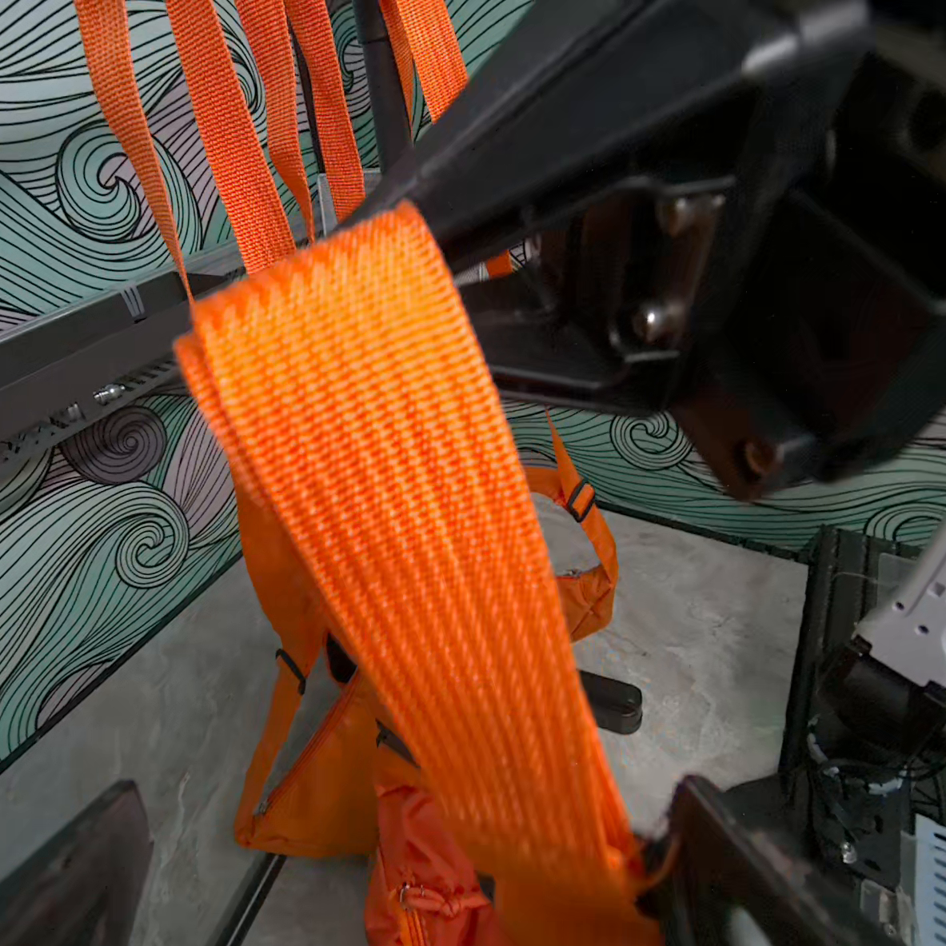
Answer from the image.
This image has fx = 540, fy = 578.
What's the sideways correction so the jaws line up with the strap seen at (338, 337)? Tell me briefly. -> Probably 0.8 cm to the left.
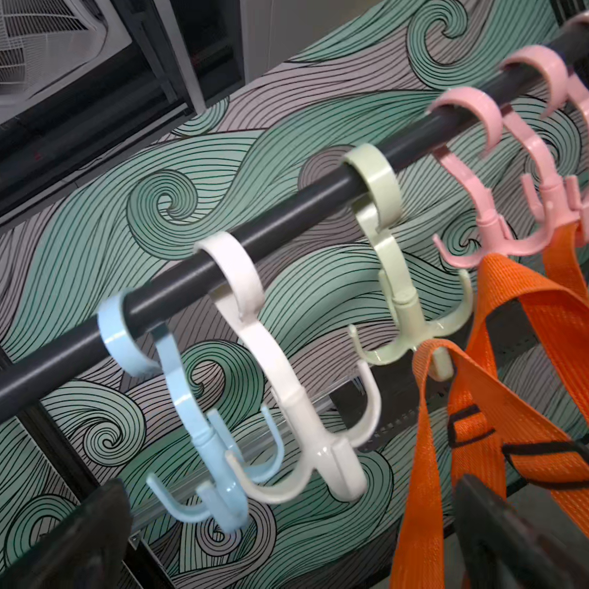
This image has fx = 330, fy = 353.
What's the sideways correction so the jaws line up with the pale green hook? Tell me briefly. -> Probably 4.3 cm to the right.
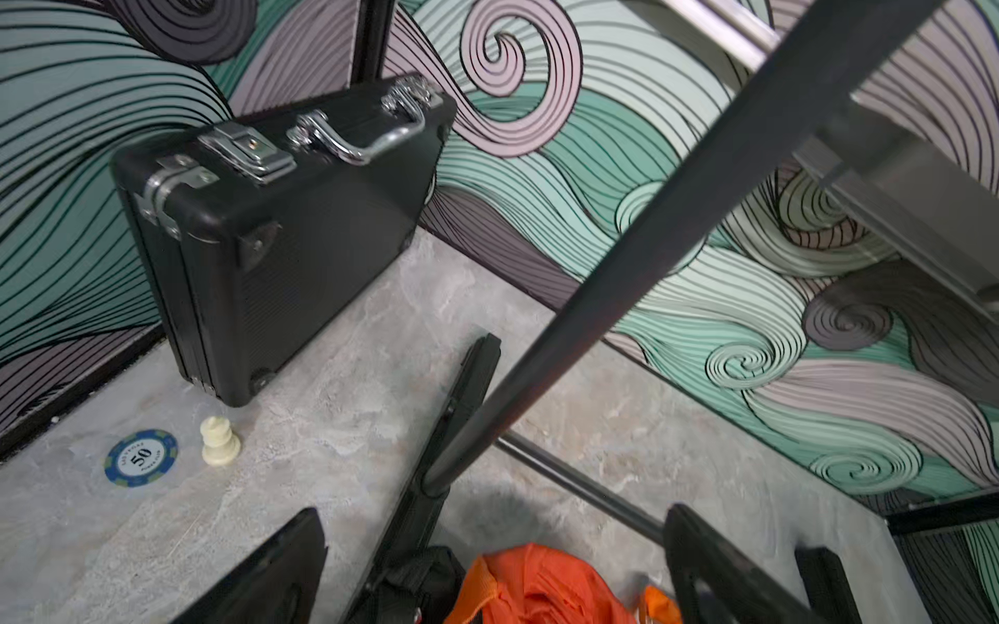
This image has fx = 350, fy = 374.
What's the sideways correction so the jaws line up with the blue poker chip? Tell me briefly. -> Probably 27.6 cm to the left.
